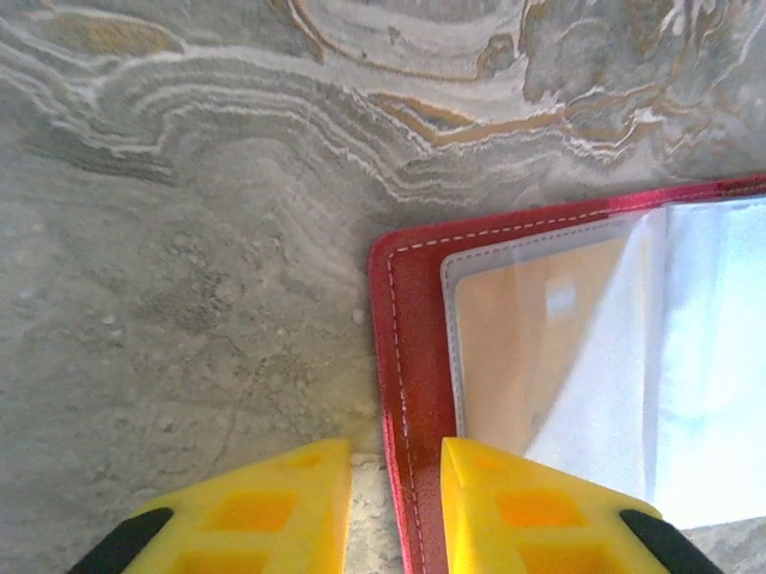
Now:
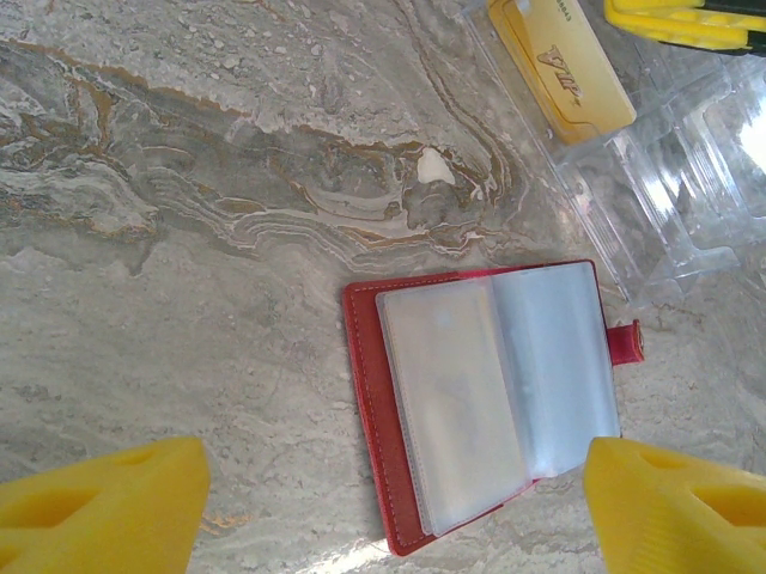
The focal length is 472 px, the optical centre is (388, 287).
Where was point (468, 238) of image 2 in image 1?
[636, 122]
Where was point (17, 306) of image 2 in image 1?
out of view
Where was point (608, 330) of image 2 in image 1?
out of view
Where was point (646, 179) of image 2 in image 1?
out of view
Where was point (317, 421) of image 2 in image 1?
hidden
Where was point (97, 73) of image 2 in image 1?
out of view
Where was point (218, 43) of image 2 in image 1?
out of view
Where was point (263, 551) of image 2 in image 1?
out of view
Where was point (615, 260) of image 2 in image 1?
out of view
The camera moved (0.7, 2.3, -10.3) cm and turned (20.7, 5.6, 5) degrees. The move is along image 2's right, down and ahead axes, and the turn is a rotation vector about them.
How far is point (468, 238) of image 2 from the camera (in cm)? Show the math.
Same point in image 1: (636, 122)
Lens distortion: small
With the camera's turn undone = (636, 122) rotated by (-20.7, -5.6, -5) degrees = (560, 285)
Parallax in x = 560 - 468 = 92 px
Pixels from centre = 560 - 388 = 172 px
Depth = (focal length · move right - pixels from centre · move ahead) / parallax = (472 · 0.7 - 172 · (-10.3)) / 92 = (330.4 - (-1771.6)) / 92 = 2102 / 92 = 22.8 cm
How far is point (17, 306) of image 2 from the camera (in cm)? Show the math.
Same point in image 1: out of view, so can't triangulate
Depth ≈ 13.2 cm
